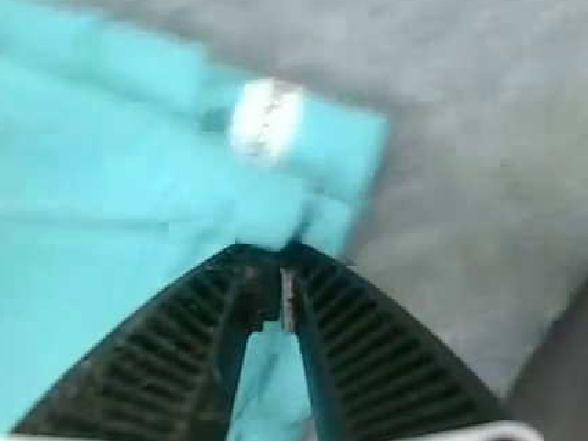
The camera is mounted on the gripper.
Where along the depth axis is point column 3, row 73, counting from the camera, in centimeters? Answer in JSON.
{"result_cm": 12.1}
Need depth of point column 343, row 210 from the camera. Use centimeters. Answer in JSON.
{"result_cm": 12.9}
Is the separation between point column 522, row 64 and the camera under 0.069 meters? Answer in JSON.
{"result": false}
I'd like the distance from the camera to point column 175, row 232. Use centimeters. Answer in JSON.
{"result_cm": 13.1}
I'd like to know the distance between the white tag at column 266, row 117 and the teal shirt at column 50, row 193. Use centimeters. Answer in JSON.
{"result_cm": 4.7}
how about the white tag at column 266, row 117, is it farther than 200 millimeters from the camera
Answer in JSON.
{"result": false}
